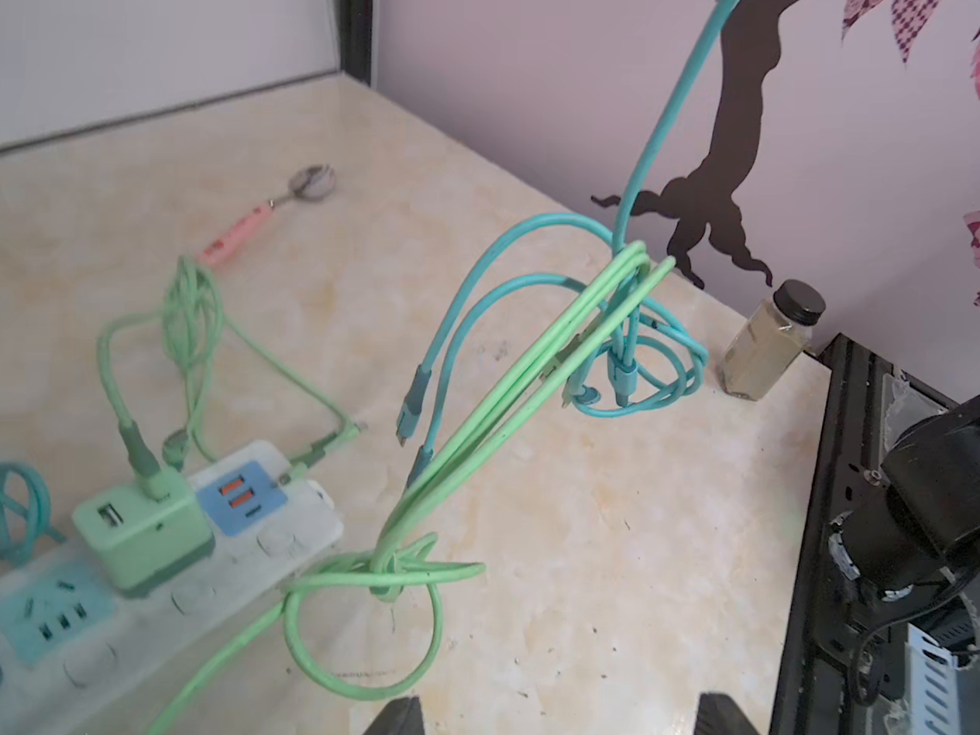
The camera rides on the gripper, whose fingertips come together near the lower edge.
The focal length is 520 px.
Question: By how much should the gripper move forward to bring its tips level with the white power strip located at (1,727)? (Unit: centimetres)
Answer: 7.0 cm

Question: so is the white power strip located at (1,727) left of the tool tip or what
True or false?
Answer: True

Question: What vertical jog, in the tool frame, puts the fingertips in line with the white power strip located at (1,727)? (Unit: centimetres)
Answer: 9.9 cm down

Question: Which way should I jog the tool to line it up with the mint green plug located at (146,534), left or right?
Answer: Left

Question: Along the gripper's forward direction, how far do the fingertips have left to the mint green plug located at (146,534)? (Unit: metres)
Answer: 0.117 m

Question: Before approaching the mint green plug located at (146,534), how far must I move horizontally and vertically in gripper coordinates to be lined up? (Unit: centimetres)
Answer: 17.3 cm left, 4.7 cm down

